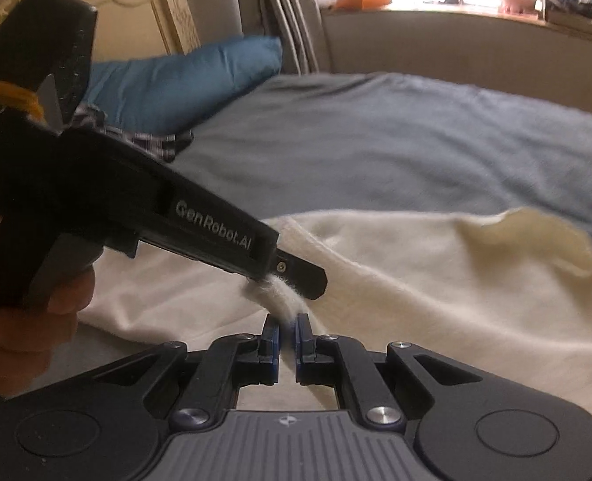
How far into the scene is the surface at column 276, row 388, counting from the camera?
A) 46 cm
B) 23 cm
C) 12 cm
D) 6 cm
B
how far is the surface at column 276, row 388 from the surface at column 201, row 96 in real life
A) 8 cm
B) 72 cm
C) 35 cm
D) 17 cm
B
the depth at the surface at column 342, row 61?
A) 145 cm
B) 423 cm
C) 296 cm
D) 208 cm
A
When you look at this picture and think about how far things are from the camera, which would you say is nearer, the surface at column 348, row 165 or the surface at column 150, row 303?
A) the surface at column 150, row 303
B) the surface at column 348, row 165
A
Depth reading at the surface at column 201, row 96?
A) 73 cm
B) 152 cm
A
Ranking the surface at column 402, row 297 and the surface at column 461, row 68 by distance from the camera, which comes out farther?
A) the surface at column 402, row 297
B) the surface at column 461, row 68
B
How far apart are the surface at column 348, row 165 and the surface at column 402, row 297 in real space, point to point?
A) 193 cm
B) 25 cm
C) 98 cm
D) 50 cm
B
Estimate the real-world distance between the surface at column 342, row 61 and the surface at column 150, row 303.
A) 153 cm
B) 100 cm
A
